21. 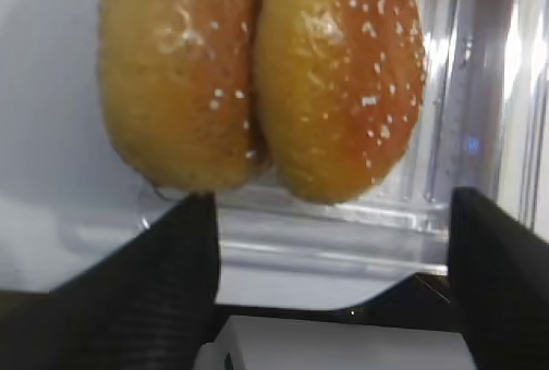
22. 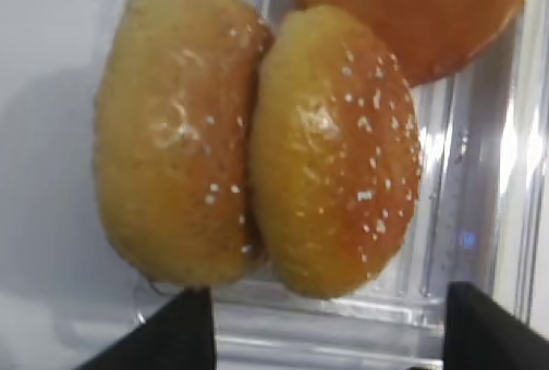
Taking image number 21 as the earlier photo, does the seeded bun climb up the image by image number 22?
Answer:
no
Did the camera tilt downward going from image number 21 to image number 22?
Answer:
no
